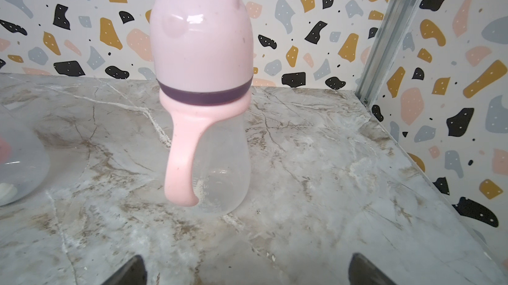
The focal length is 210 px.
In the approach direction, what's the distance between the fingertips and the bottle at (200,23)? 0.063 m.
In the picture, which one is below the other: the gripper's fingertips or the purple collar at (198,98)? The gripper's fingertips.
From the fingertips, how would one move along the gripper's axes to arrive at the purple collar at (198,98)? Left: 0.032 m, up: 0.056 m, forward: 0.065 m.
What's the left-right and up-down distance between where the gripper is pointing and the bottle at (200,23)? Left: 0.027 m, up: 0.094 m.
